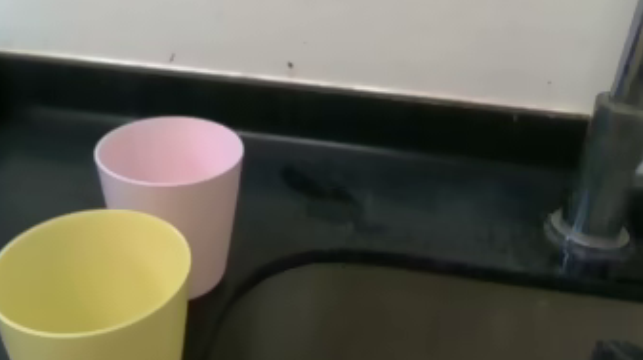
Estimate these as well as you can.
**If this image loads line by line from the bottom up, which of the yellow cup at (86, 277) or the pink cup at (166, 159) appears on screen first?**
the yellow cup

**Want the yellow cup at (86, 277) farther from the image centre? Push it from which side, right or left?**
right

